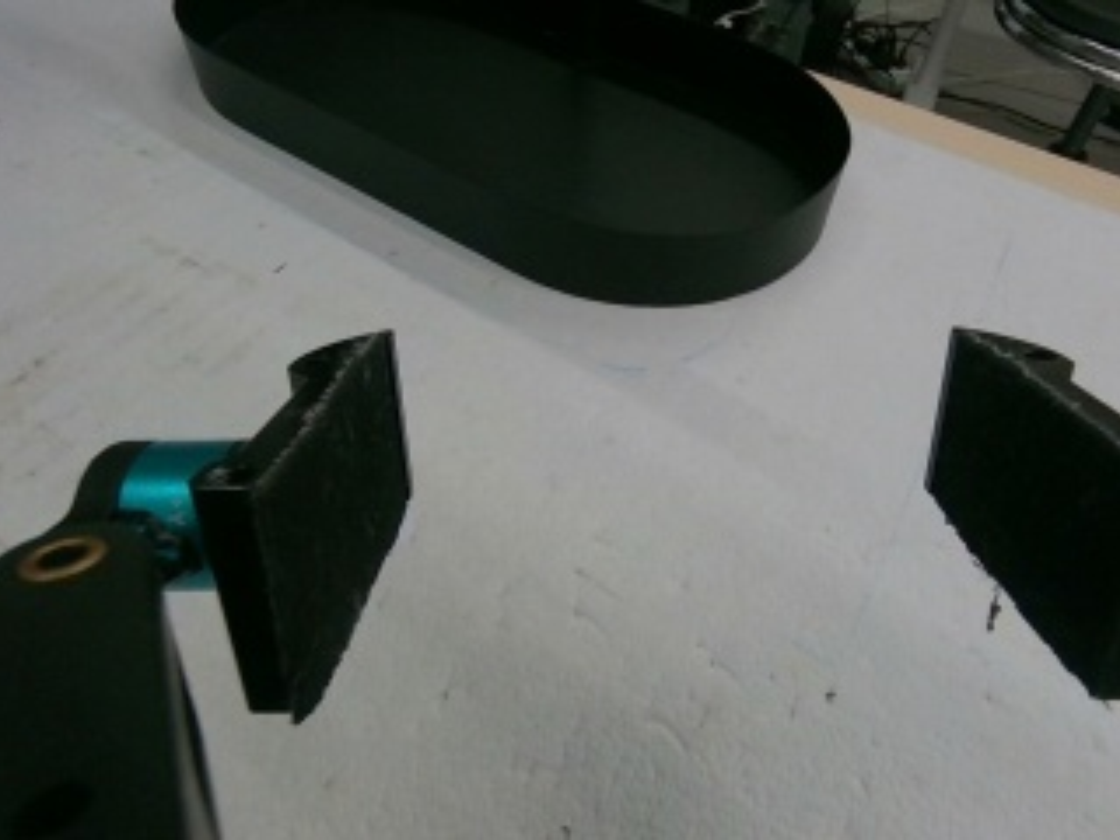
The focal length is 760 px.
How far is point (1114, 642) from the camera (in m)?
0.078
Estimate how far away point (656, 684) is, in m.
0.171
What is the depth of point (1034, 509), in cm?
9.1
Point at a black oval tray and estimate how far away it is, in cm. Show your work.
Position in the image: (610, 148)
Edges: (292, 152), (845, 152)
Span in the image = 845 − 292 = 553 px
Physical span ≈ 21.0 cm
Depth = focal length × physical span ÷ span in the image = 760 × 21.0 ÷ 553 = 28.9 cm
